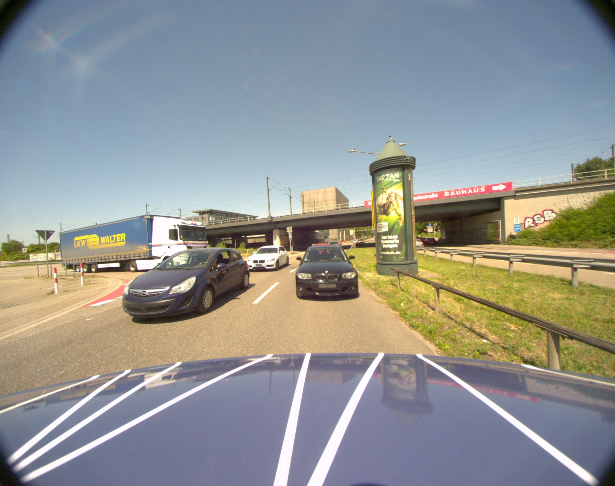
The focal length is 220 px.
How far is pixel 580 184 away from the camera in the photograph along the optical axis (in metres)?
23.8

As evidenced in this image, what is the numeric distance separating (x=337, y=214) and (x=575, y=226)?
2636 cm

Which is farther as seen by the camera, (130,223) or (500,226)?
(500,226)

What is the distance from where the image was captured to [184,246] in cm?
1463

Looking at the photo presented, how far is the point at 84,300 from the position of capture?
7.46 meters

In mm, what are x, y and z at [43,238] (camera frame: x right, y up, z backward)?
(-17932, 492, -14572)

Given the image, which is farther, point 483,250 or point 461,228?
point 461,228

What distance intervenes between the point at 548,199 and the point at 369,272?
30.5 meters

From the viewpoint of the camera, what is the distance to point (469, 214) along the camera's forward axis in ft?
121

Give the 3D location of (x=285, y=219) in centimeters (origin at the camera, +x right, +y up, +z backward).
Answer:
(-451, 494, -4147)

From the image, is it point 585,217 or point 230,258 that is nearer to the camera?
point 230,258

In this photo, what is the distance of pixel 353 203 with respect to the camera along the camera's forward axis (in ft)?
116

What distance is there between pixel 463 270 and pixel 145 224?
19475 mm

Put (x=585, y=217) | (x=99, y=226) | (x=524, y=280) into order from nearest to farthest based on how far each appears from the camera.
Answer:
(x=524, y=280)
(x=99, y=226)
(x=585, y=217)

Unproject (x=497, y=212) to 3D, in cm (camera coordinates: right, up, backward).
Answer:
(2541, 437, -2904)

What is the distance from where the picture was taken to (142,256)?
15.8 metres

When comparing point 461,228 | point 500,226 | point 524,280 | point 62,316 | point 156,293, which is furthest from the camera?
point 461,228

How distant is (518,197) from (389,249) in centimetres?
2991

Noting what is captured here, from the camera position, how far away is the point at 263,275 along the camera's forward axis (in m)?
11.5

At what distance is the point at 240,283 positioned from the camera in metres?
6.96

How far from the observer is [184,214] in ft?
239

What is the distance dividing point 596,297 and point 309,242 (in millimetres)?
57693

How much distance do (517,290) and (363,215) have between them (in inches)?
1256
